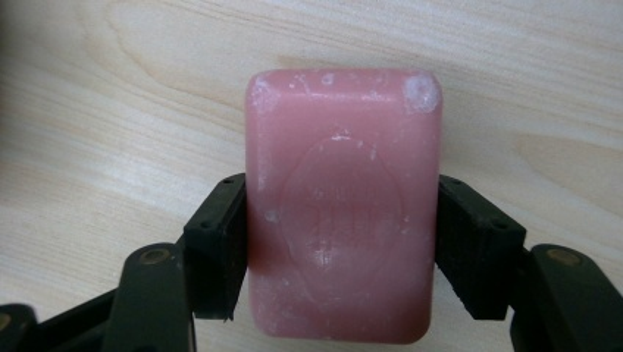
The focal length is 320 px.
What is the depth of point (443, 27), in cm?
10.9
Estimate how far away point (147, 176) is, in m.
0.13
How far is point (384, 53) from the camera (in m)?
0.11
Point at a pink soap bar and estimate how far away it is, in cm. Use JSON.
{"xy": [343, 204], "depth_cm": 7.4}
